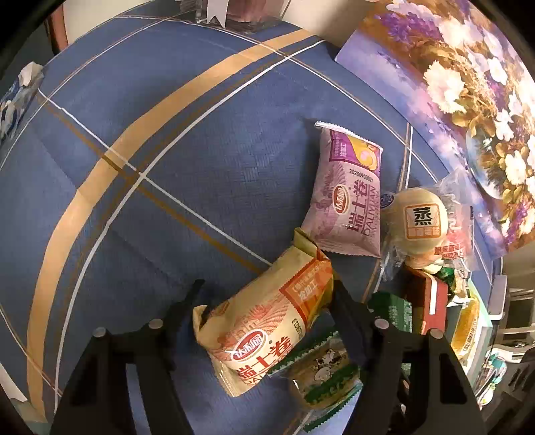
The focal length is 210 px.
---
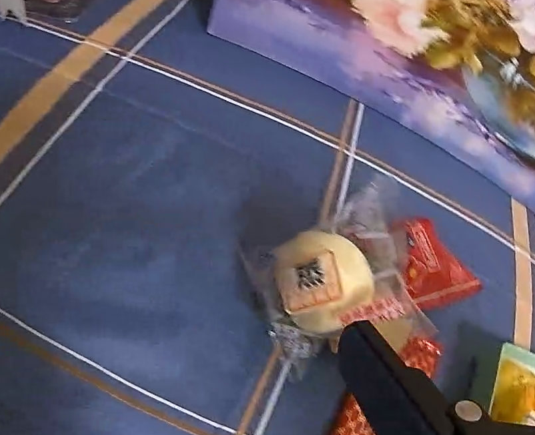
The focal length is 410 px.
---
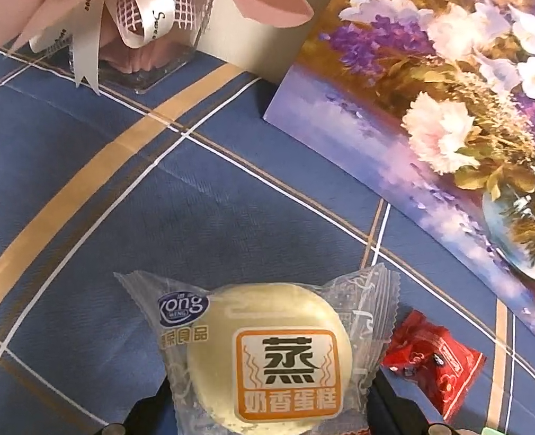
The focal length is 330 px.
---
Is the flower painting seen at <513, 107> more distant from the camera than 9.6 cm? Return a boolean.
true
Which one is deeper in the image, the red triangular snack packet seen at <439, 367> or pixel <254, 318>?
the red triangular snack packet seen at <439, 367>
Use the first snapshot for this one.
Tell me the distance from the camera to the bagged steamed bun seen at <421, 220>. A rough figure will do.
12 cm
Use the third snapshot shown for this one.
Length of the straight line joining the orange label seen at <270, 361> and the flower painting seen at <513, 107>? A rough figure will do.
30 cm
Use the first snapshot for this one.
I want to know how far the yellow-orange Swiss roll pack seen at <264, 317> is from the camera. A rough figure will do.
8 cm
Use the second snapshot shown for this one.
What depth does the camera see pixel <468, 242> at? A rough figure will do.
32 cm
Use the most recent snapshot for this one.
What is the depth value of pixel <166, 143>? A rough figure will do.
27 cm
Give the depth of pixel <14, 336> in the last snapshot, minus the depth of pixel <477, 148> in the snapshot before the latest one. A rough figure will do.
-21 cm
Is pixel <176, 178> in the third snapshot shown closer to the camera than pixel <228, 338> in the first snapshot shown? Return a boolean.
false
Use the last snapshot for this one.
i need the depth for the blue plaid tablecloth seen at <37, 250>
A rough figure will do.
18 cm
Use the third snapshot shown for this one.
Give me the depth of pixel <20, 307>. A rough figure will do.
15 cm
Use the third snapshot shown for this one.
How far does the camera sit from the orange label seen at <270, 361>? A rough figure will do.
8 cm
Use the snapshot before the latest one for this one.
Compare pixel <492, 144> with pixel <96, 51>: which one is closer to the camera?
pixel <96, 51>
